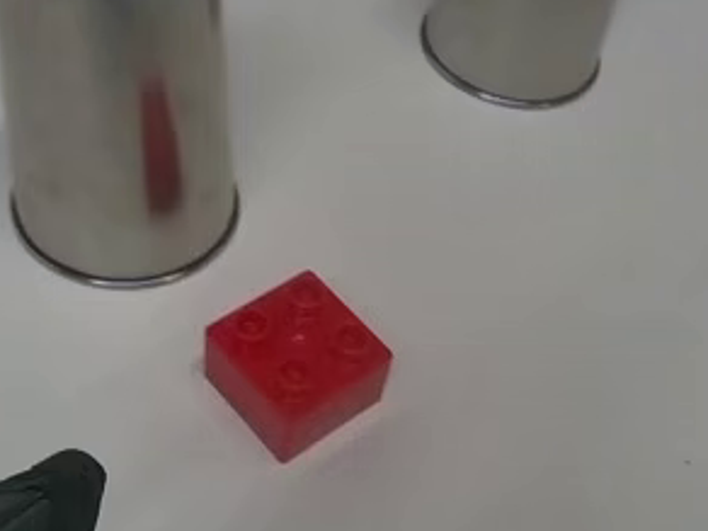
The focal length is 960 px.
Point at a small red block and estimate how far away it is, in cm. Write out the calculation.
Pixel: (292, 360)
Opposite edges: (247, 306), (348, 420)
Span in pixels = sqrt((348 - 247)^2 + (420 - 306)^2) = 152 px
Actual span ≈ 3.6 cm
Depth = focal length * actual span / span in pixels = 960 * 3.6 / 152 = 22.7 cm
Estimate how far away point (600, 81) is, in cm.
30.6
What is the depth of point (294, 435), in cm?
21.8
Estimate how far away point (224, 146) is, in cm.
24.4
